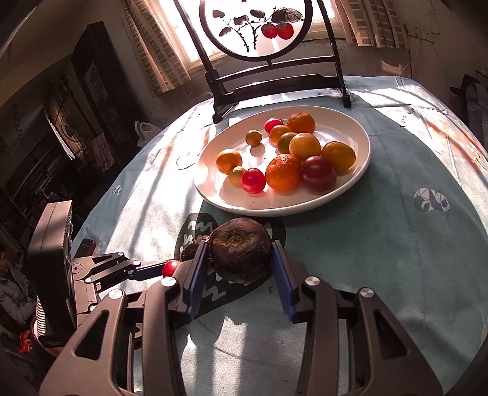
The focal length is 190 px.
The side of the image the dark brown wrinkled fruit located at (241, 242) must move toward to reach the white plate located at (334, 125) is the right.
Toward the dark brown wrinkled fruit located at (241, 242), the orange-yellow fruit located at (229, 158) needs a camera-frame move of 16 mm to the right, 81 mm down and 141 mm back.
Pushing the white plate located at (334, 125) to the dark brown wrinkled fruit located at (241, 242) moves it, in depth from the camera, closer
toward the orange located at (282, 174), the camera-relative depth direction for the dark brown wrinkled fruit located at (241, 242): farther
